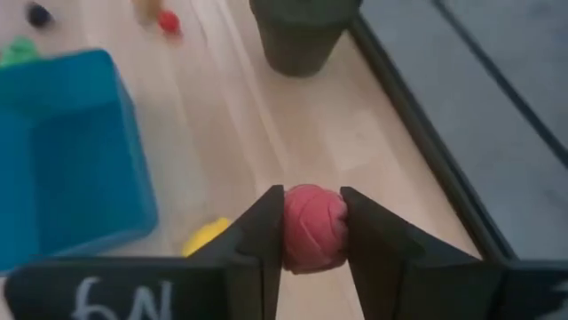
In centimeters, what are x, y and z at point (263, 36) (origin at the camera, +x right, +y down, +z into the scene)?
(-2.2, -13.9, 32.9)

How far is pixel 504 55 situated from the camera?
4.309 feet

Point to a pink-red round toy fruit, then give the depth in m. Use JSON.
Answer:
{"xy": [312, 226], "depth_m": 0.088}

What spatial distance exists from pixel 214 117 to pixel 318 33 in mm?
148

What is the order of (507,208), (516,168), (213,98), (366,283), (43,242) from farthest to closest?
(516,168), (507,208), (213,98), (43,242), (366,283)

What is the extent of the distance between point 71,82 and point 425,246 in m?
0.344

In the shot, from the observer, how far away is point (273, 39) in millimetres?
311

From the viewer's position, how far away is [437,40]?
51.76 inches

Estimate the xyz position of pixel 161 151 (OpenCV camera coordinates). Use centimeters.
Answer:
(-13.2, -0.9, 31.8)

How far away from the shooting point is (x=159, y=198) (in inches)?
11.71

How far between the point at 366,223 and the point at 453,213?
0.959 feet

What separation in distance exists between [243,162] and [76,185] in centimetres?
17.1

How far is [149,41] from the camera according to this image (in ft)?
1.242

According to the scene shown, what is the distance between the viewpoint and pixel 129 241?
270 mm

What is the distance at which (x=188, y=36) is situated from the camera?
1.271ft

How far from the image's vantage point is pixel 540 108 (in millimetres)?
1217

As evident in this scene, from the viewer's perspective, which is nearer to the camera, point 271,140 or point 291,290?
point 291,290

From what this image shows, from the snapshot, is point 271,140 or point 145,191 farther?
point 271,140
